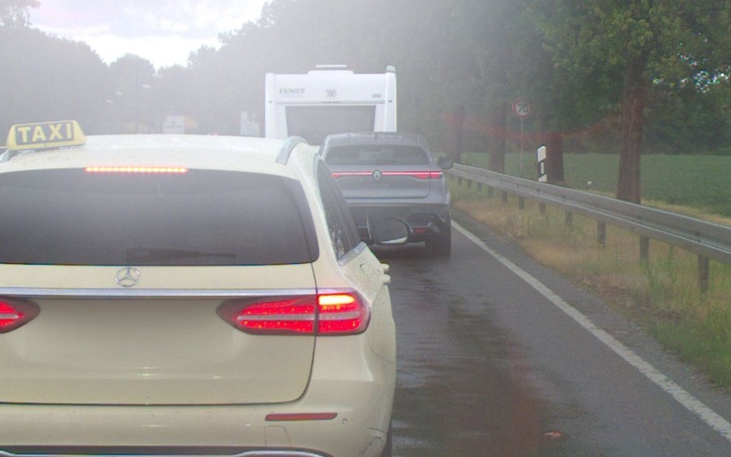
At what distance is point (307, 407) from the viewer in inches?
309

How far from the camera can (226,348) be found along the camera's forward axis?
7.86 meters

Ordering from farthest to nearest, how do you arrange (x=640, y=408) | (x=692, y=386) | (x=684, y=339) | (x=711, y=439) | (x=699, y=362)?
1. (x=684, y=339)
2. (x=699, y=362)
3. (x=692, y=386)
4. (x=640, y=408)
5. (x=711, y=439)

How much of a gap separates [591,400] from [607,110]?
171 feet

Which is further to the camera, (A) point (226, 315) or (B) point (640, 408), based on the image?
(B) point (640, 408)

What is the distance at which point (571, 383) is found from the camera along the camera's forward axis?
559 inches

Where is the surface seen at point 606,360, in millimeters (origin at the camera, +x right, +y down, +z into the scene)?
(1603, 878, 15634)

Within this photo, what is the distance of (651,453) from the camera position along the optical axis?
10955 mm

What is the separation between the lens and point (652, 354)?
15770 mm

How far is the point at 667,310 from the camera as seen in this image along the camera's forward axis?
63.8ft

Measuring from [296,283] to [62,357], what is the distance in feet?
2.69

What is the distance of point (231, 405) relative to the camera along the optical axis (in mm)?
7867

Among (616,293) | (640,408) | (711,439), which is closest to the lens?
(711,439)

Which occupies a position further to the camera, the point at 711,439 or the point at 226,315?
the point at 711,439

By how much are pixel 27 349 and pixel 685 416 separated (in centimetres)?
563

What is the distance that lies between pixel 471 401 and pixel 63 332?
4.55 ft

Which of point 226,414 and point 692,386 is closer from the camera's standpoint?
point 226,414

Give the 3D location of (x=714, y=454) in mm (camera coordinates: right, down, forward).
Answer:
(1634, 1051, 10972)

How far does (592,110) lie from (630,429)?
55.0 m

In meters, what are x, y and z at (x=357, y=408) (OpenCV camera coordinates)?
(-0.03, 0.59, 7.84)

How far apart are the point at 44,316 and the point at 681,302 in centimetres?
1251

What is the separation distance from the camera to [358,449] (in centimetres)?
786

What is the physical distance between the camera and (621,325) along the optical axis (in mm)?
18352
